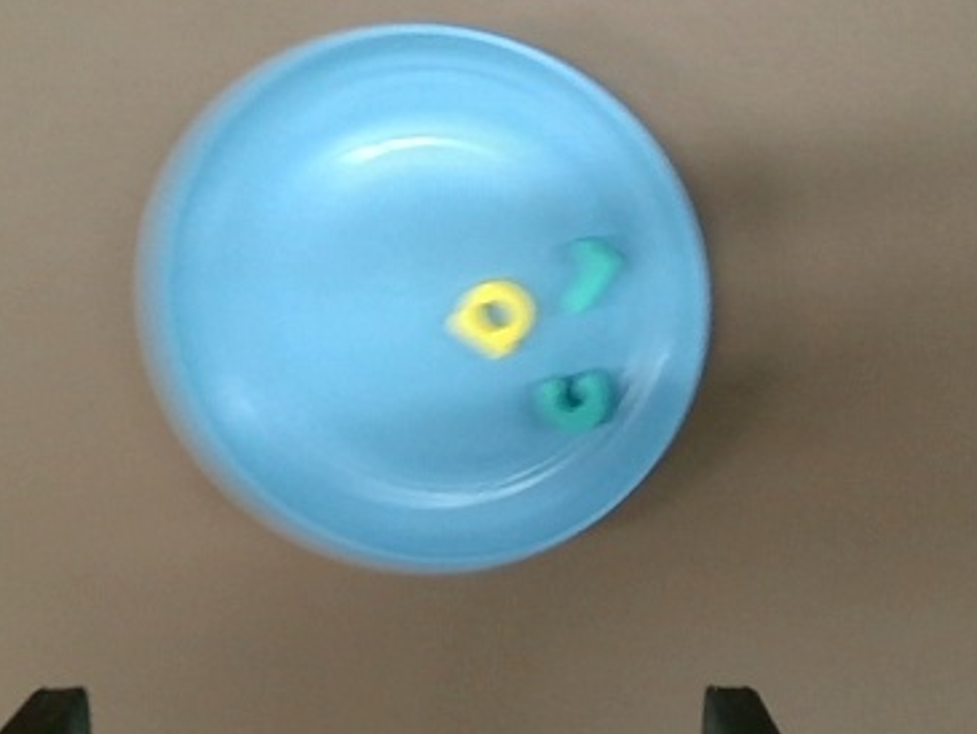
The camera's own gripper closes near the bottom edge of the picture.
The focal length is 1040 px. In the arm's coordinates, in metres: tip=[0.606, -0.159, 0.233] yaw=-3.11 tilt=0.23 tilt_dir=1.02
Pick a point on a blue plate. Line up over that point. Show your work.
Blue plate: at (424, 266)
Spot straight below the gripper: (515, 316)
Offset right in the image: about -0.033 m
Offset up in the image: about 0.018 m
Image right, in the arm's axes = (cos(yaw), sin(yaw)) = (cos(-3.11), sin(-3.11)) = (-1.000, -0.032)
Image up, in the arm's axes = (-sin(yaw), cos(yaw)) = (0.032, -1.000)
Move = offset right * image right + offset up * image up = -0.033 * (-1.000, -0.032) + 0.018 * (0.032, -1.000) = (0.034, -0.017) m
New position = tip + move = (0.606, -0.159) + (0.034, -0.017) = (0.640, -0.176) m
Length of the move = sqrt(0.034^2 + (-0.017)^2) = 0.038 m
Lined up before moving (within 0.02 m)? 0.038 >= 0.02, so no
